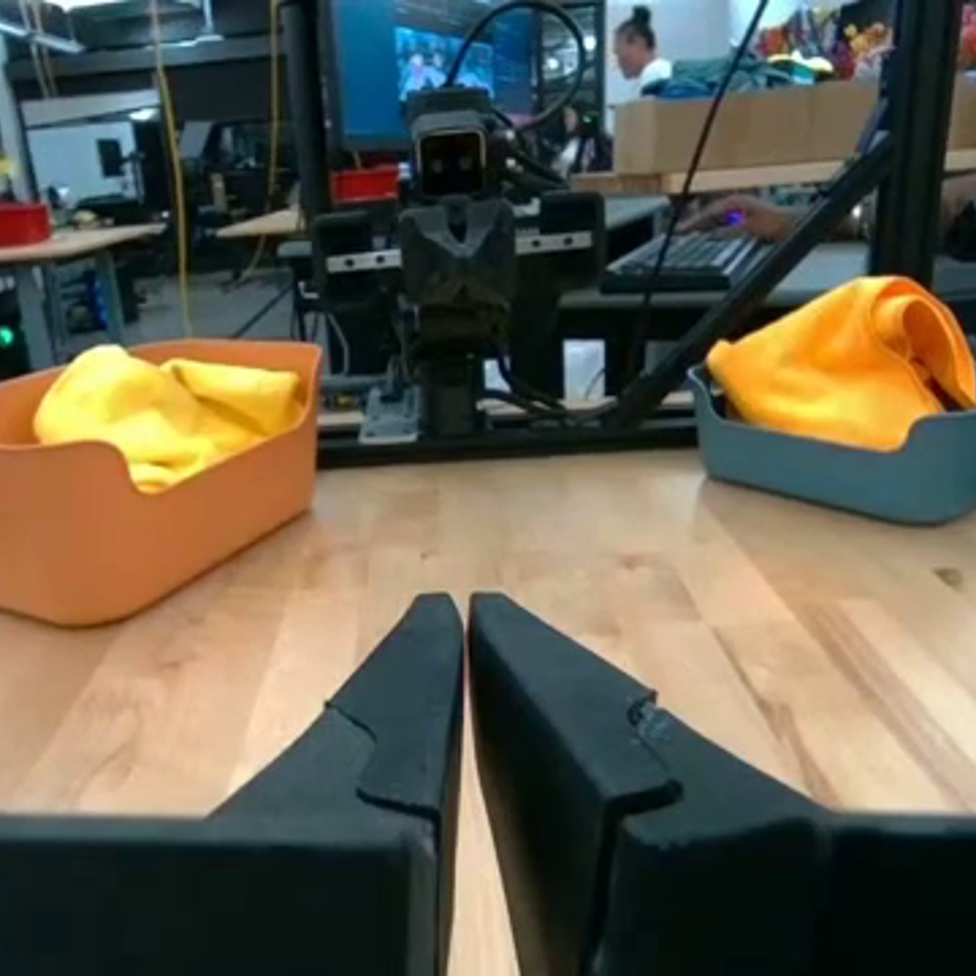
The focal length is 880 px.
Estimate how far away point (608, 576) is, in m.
0.531
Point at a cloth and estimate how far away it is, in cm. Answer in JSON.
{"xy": [188, 410], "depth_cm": 64.0}
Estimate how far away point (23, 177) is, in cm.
516.4
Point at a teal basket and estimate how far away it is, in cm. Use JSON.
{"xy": [915, 486], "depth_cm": 54.5}
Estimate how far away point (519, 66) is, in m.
1.519
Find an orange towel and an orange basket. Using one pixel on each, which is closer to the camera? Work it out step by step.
Orange towel: at (855, 367), depth ~ 59.5 cm
Orange basket: at (66, 546), depth ~ 49.3 cm
Compare the depths: 49.3 < 59.5
Answer: orange basket
